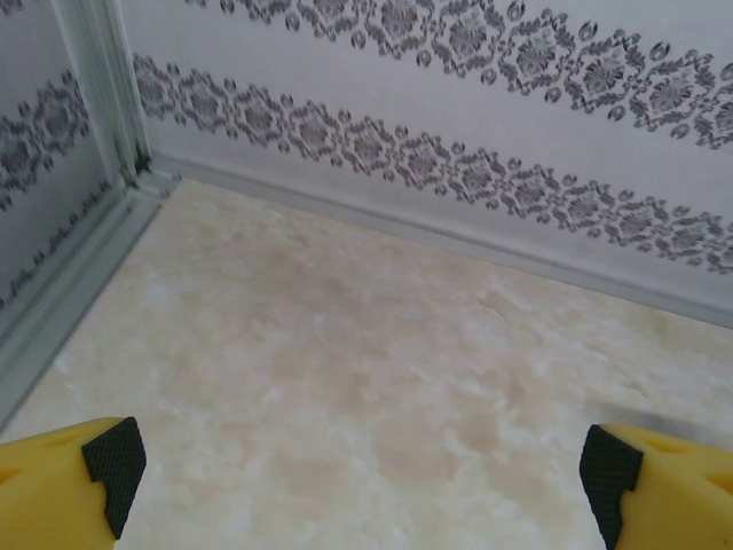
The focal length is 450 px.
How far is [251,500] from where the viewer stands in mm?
321

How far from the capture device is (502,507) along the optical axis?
348mm

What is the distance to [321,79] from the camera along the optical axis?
42.9 centimetres

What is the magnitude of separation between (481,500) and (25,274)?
46.1 centimetres

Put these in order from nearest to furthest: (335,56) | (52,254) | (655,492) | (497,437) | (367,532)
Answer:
(655,492)
(367,532)
(497,437)
(335,56)
(52,254)

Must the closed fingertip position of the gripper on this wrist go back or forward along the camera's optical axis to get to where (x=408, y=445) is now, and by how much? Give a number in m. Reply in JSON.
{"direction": "forward", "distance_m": 0.271}

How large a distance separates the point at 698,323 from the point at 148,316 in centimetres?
58.0

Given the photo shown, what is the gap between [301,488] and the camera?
1.087 feet

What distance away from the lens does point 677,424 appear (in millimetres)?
419

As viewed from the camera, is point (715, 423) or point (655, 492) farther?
point (715, 423)

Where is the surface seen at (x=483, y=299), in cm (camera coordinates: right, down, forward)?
(13.1, 2.2, 47.2)

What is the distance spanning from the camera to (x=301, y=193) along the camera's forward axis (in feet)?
1.72

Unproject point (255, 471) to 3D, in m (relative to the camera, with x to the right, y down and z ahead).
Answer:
(-0.076, 0.143, 0.333)

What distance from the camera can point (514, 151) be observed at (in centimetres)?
44.6

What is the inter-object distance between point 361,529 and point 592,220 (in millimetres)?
389

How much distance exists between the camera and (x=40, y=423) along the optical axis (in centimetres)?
32.7

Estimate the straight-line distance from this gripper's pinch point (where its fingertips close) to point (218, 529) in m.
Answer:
0.27

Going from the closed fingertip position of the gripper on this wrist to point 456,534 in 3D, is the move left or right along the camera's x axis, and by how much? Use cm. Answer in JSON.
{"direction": "right", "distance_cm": 7.1}

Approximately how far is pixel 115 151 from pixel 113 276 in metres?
0.18

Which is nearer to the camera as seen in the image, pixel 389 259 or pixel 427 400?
pixel 427 400

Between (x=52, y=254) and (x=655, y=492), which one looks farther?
(x=52, y=254)

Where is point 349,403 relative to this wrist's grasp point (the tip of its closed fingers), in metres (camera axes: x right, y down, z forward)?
(-0.008, 0.070, 0.284)

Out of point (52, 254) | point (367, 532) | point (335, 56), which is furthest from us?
point (52, 254)

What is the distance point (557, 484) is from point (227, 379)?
0.28 meters

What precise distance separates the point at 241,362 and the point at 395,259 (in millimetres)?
196

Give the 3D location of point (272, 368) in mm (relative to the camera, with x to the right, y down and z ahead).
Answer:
(-74, 76, 385)

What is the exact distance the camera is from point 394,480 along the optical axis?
1.135 feet
